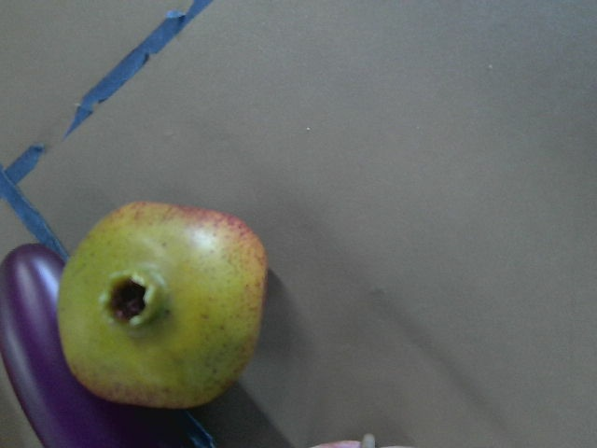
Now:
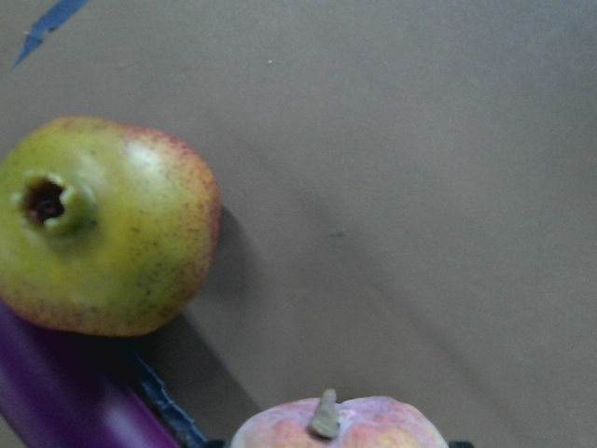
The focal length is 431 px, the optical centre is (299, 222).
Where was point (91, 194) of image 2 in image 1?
[165, 285]
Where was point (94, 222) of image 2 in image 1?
[168, 311]
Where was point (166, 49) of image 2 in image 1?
[209, 118]
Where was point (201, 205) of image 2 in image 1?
[258, 283]
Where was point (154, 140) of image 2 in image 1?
[215, 225]
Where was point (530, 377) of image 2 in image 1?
[567, 429]
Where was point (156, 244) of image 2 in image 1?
[222, 327]
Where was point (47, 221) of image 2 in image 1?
[131, 319]
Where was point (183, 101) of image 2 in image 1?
[226, 167]
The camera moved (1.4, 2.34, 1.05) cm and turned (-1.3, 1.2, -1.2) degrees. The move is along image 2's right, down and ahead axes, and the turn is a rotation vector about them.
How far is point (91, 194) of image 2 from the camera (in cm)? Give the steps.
Same point in image 1: (165, 285)
Lens distortion: small
With the camera's turn undone = (165, 285) rotated by (1.3, -1.2, 1.2) degrees = (154, 273)
Disparity in y = 273 - 194 = 79 px
Pixels from centre = 273 - 222 = 51 px
Depth = (focal length * move down - pixels from centre * move ahead) / disparity = (431 * 2.34 - 51 * 1.05) / 79 = (1008.54 - 53.55) / 79 = 954.99 / 79 = 12.1 cm
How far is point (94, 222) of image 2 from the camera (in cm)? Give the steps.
Same point in image 1: (168, 311)
Lens distortion: small
With the camera's turn undone = (168, 311) rotated by (1.3, -1.2, 1.2) degrees = (157, 299)
Disparity in y = 299 - 222 = 77 px
Pixels from centre = 299 - 222 = 77 px
Depth = (focal length * move down - pixels from centre * move ahead) / disparity = (431 * 2.34 - 77 * 1.05) / 77 = (1008.54 - 80.85) / 77 = 927.69 / 77 = 12.0 cm
